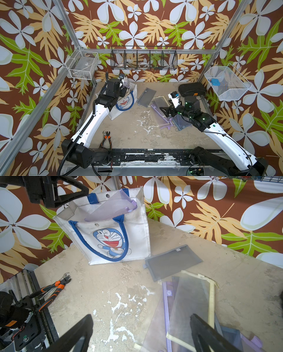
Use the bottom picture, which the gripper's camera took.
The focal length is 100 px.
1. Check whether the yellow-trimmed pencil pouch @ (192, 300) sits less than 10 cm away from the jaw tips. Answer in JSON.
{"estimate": false}
